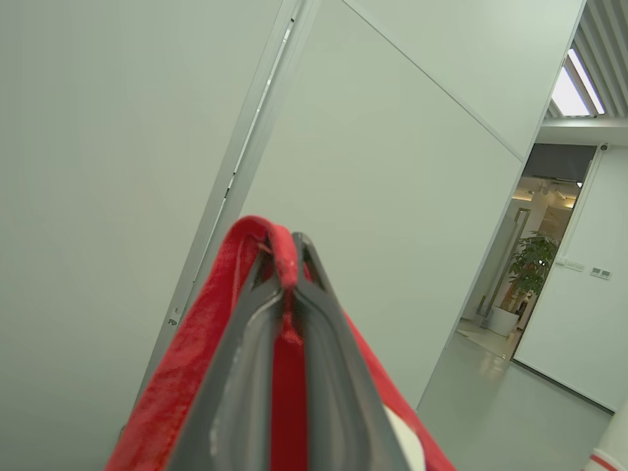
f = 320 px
**Which has the lower depth value, point (389, 263) or point (346, 36)?**
point (346, 36)

**Give me the depth of point (40, 158). In millimetres, please. Just the number.**
444

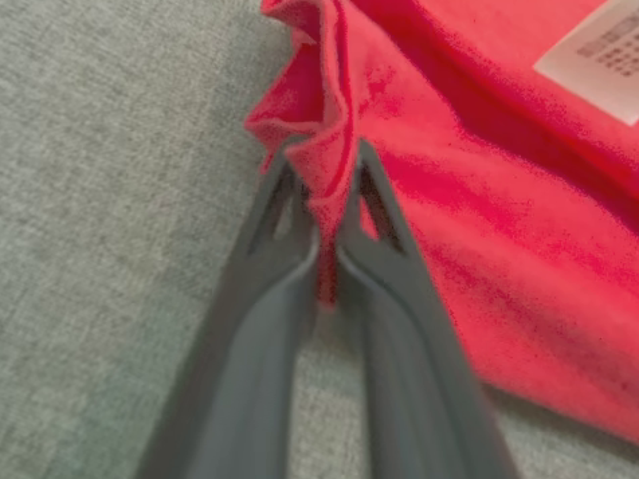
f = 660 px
**Which has the lower depth value, point (36, 278) or point (590, 307)?**
point (36, 278)

**Give me the depth of point (42, 152). In millimetres, please. Just the number.**
119

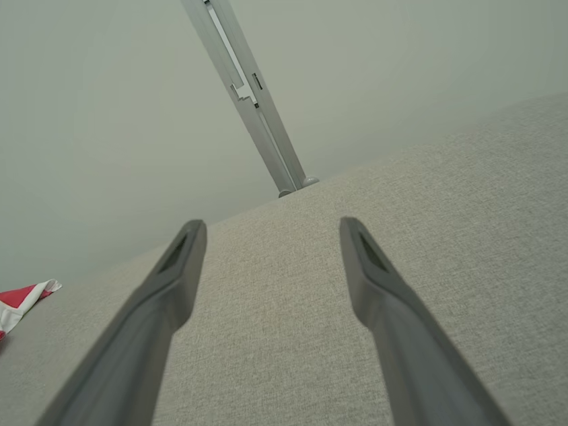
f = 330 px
**Which has the lower depth value, point (243, 0) or point (289, 385)?**
point (289, 385)

**Give me the depth of point (293, 256). In millimetres, please. Just the number.**
343

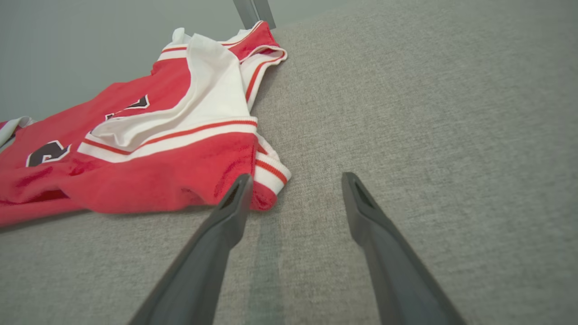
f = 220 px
**Which has the lower depth value, point (56, 87) or point (453, 113)?**
point (453, 113)

**Give me the depth of the red hem near (158, 180). In millimetres, please. Just the number.**
131

